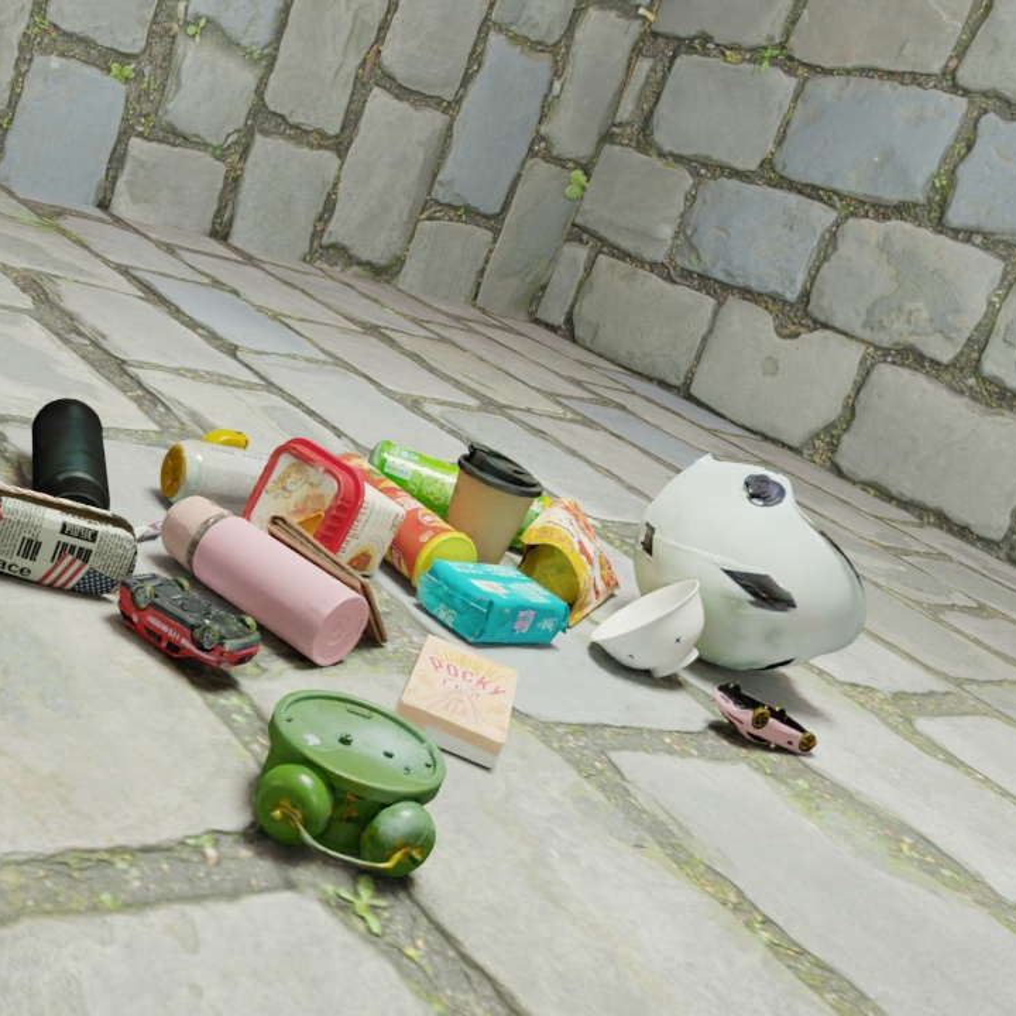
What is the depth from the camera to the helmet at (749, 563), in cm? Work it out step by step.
Edges: (693, 461), (839, 650)
True size across the line of sight: about 25.1 cm
Apparent size = sqrt((839 - 693)^2 + (650 - 461)^2) = 239 px
Focal length: about 1290 px
Depth = focal length * true size / apparent size = 1290 * 25.1 / 239 = 135.5 cm
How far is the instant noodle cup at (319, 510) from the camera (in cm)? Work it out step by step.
Edges: (261, 472), (393, 538)
True size across the line of sight: about 14.2 cm
Apparent size = sqrt((393 - 261)^2 + (538 - 472)^2) = 148 px
Depth = focal length * true size / apparent size = 1290 * 14.2 / 148 = 123.8 cm
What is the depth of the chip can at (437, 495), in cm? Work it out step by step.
Edges: (369, 462), (536, 519)
True size across the line of sight: about 20.9 cm
Apparent size = sqrt((536 - 369)^2 + (519 - 462)^2) = 176 px
Depth = focal length * true size / apparent size = 1290 * 20.9 / 176 = 153.2 cm
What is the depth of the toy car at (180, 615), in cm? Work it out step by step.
Edges: (120, 585), (252, 661)
True size across the line of sight: about 11.3 cm
Apparent size = sqrt((252 - 120)^2 + (661 - 585)^2) = 152 px
Depth = focal length * true size / apparent size = 1290 * 11.3 / 152 = 95.9 cm
